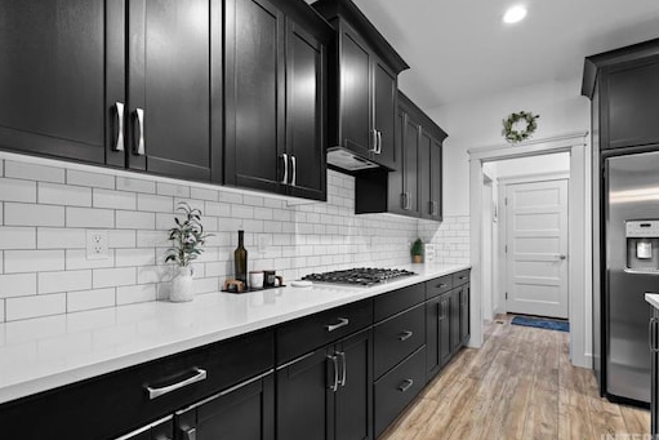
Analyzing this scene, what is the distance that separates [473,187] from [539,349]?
6.48 feet

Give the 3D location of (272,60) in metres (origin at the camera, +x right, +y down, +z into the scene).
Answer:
(-0.28, -0.80, 1.82)

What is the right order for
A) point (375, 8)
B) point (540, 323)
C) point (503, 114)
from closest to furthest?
point (375, 8) → point (503, 114) → point (540, 323)

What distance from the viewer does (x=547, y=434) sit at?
83.3 inches

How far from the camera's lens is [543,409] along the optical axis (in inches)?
95.9

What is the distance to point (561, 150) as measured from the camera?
344 cm

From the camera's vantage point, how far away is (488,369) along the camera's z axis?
10.6 ft

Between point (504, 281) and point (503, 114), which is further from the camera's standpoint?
point (504, 281)

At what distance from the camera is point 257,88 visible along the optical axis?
5.73 ft

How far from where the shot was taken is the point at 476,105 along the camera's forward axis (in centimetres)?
398

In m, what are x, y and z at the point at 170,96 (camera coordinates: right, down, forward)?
(-0.59, -0.46, 1.38)

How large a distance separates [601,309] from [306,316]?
261cm

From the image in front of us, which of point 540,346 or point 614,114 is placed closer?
point 614,114

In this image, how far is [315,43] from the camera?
82.6 inches

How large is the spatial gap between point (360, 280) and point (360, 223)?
110 cm

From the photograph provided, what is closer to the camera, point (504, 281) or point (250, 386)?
point (250, 386)

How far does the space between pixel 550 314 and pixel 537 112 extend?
3261 millimetres

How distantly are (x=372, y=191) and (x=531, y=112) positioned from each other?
2.03 m

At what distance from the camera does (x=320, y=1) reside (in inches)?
87.5

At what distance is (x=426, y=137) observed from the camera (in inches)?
146

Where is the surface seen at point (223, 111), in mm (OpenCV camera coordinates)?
(-452, -465, 1579)

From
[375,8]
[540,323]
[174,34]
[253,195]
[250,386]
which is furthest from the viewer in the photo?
[540,323]

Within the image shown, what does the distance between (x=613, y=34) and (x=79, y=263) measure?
3.77 meters
